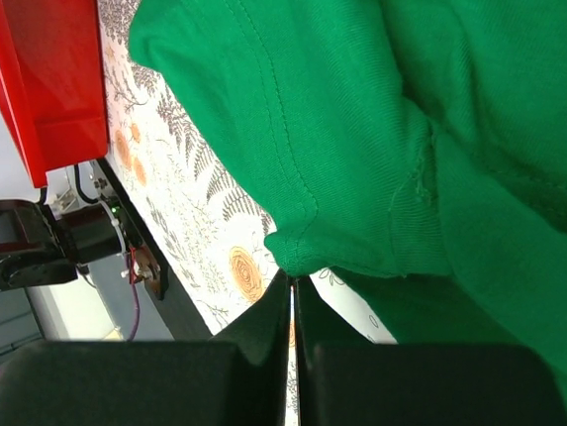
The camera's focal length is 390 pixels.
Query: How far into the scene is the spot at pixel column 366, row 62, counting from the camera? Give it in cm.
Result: 9.9cm
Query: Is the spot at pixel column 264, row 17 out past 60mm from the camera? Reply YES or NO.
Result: YES
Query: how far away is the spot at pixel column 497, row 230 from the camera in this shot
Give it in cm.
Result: 8.4cm
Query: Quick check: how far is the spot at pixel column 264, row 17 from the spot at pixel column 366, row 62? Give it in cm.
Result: 5.5cm
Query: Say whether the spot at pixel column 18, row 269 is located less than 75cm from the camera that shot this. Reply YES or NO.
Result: YES
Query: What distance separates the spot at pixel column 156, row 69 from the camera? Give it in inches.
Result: 9.0in
